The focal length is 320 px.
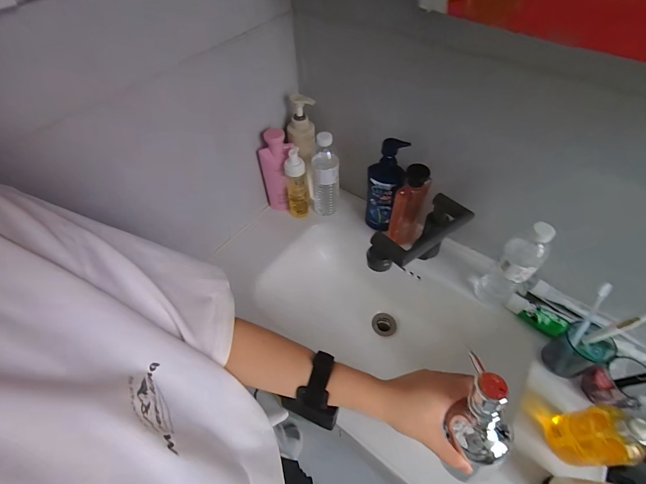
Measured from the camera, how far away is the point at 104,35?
0.405 meters

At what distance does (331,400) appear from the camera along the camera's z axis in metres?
0.358

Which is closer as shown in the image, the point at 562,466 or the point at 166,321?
the point at 166,321

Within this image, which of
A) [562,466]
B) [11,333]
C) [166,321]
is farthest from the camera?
[562,466]

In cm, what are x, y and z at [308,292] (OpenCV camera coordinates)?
(-3.7, 12.7, 79.0)

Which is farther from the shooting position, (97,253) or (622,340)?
(622,340)

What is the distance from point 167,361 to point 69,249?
119 millimetres

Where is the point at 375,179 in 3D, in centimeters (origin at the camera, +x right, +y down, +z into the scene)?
(11.1, -13.2, 66.7)

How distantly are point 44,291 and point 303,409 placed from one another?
30.2 cm

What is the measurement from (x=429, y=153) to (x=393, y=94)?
14.9 centimetres

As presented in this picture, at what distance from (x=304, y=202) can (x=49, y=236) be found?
624 mm

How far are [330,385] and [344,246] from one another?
0.460m

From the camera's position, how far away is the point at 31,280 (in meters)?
0.179

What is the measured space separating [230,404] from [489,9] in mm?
498

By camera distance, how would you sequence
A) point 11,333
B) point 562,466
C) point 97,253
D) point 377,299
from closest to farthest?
point 11,333 < point 97,253 < point 562,466 < point 377,299

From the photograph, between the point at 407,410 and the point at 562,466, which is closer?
the point at 407,410

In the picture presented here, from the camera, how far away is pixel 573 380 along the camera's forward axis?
0.554 m

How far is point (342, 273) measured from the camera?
0.781 m

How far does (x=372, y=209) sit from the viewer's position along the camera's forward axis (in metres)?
0.739

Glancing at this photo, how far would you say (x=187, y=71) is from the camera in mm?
610

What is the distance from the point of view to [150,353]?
25.5 centimetres

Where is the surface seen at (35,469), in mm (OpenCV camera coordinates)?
(-140, 111, 153)

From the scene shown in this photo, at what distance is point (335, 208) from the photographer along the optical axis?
2.699 feet
